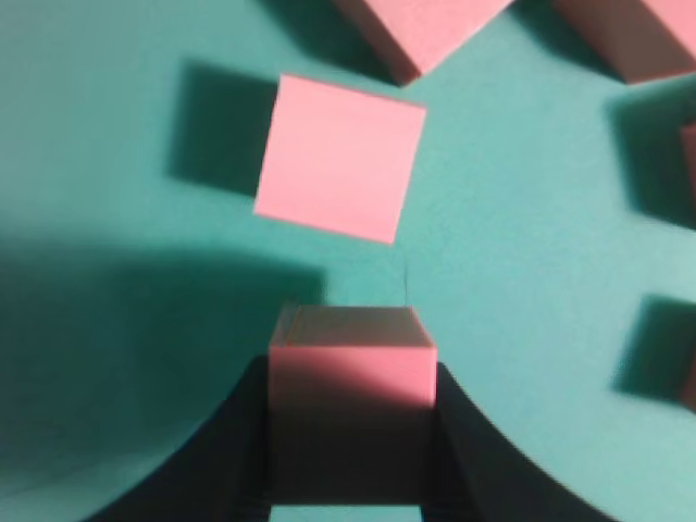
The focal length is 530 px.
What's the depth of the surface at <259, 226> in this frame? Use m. 0.144 m
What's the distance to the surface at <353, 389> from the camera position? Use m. 0.095 m
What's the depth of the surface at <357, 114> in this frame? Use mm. 112 mm
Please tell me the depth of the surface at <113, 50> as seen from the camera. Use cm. 13.4 cm
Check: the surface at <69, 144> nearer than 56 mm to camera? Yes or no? no
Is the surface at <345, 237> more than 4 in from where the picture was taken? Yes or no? yes
